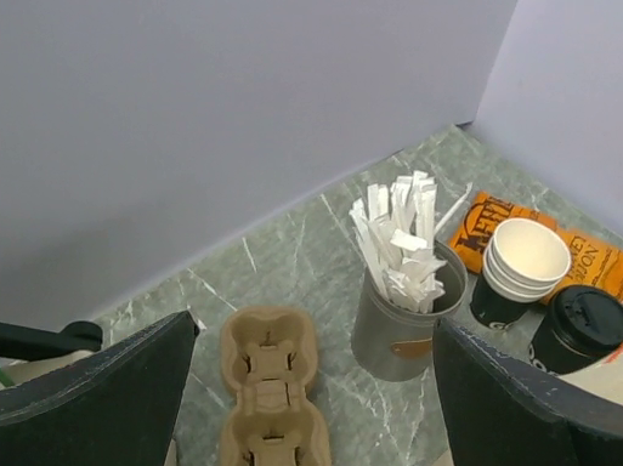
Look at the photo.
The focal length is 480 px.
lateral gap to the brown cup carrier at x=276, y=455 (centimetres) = 5.1 left
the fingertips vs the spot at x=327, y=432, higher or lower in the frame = higher
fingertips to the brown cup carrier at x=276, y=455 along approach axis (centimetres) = 8.2
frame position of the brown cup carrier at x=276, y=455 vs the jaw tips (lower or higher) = lower
